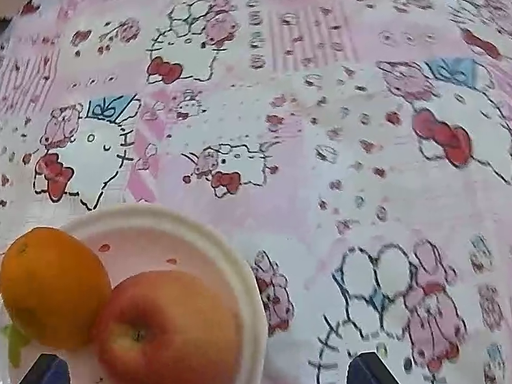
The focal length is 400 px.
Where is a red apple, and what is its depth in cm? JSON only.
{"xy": [169, 338], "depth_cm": 19.5}
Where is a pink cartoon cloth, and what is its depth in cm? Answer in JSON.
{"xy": [483, 78], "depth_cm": 27.1}
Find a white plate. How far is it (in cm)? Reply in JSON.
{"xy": [249, 331], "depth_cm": 23.2}
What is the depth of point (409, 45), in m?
0.305
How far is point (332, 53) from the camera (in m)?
0.327
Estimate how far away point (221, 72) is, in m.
0.357
